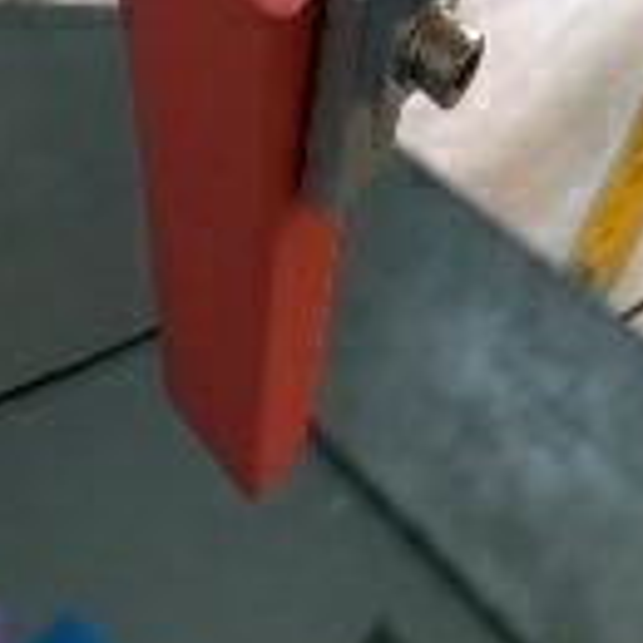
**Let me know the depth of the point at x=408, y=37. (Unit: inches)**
Roughly 4.4 inches from the viewpoint.

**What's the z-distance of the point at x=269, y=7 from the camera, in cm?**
Looks like 10.8 centimetres.

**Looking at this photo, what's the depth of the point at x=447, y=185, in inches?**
About 27.7 inches.

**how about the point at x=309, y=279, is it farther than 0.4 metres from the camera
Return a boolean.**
false

